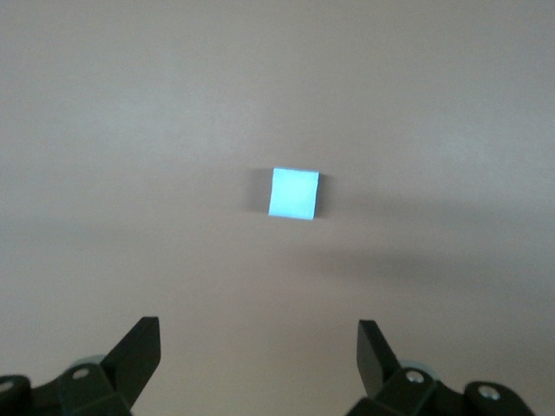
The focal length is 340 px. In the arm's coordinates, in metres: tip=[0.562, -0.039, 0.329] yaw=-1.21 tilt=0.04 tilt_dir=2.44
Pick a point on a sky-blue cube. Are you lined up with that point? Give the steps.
Sky-blue cube: at (295, 192)
Where the gripper would land: (281, 229)
Gap right in the picture ≈ 0.022 m
Gap up in the picture ≈ 0.057 m
Picture right, in the arm's axes = (cos(yaw), sin(yaw)) = (cos(-1.21), sin(-1.21)) = (0.353, -0.936)
Picture up, in the arm's axes = (-sin(yaw), cos(yaw)) = (0.936, 0.353)
Move = gap right × picture right + gap up × picture up = 0.022 × (0.353, -0.936) + 0.057 × (0.936, 0.353) = (0.061, 0.000) m
New position = tip + move = (0.562, -0.039) + (0.061, 0.000) = (0.623, -0.039) m
Distance to move = √(0.061² + 0.000²) = 0.061 m
Lined up (within 0.02 m)? 0.061 ≥ 0.02, so no
